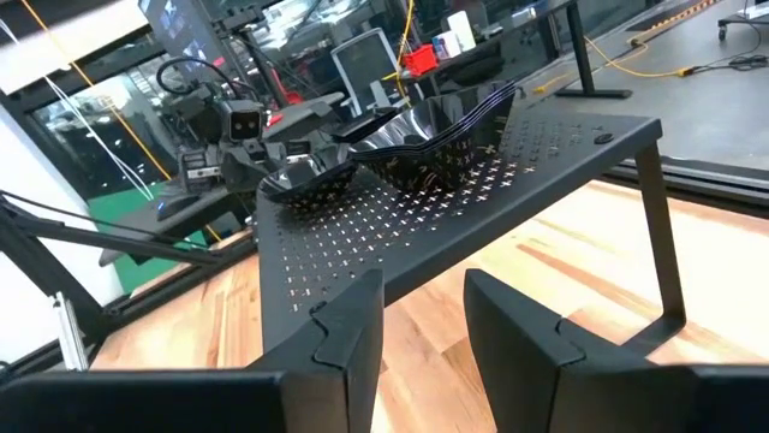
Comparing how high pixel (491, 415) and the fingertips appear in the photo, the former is lower.
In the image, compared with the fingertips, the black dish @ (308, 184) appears higher.
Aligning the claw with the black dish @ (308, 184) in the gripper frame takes 74 millimetres left and 24 millimetres down.
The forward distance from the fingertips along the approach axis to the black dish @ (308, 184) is 185 millimetres.
